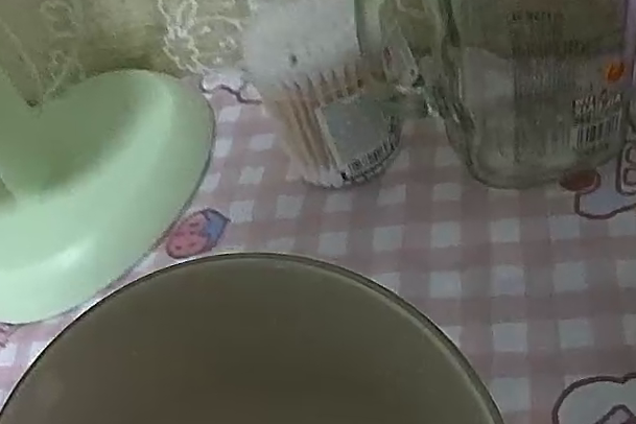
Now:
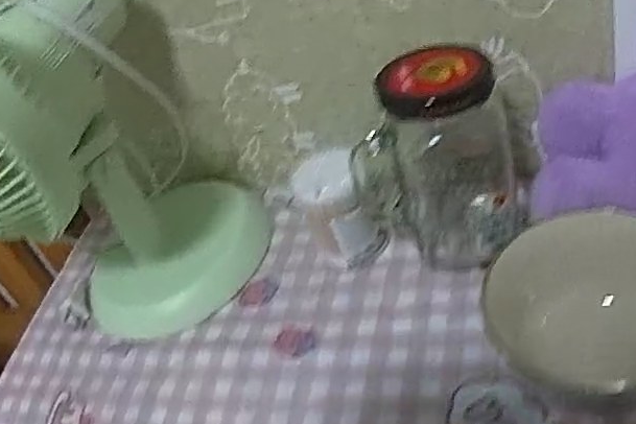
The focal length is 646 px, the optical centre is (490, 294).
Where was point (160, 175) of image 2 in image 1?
[52, 69]
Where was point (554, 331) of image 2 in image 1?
out of view
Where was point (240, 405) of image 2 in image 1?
out of view
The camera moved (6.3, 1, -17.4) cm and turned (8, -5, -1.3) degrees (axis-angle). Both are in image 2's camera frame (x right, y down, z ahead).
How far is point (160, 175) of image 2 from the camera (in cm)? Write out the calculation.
Match in image 1: (52, 69)
Lens distortion: too large to triangulate
Depth ~ 55.0 cm
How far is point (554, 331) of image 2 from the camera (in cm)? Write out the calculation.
Match in image 1: out of view, so can't triangulate
Depth ~ 37.2 cm
